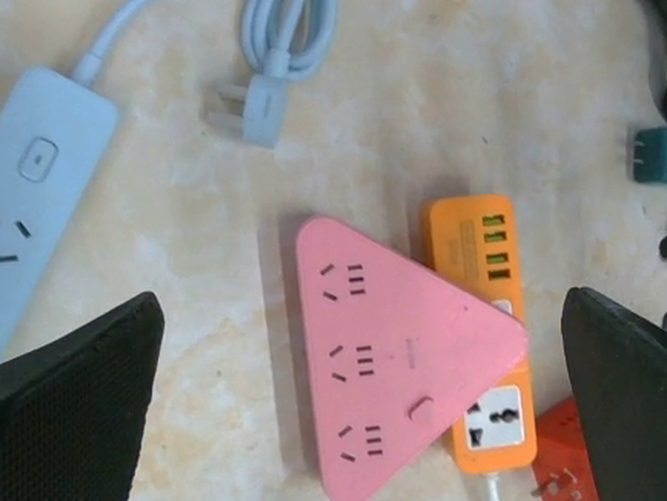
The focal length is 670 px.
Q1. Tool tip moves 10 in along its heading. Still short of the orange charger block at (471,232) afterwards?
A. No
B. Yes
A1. A

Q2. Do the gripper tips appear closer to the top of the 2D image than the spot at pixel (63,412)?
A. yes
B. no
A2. A

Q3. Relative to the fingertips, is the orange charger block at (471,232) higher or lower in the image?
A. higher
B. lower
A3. A

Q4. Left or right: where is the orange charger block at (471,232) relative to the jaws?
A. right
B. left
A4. A

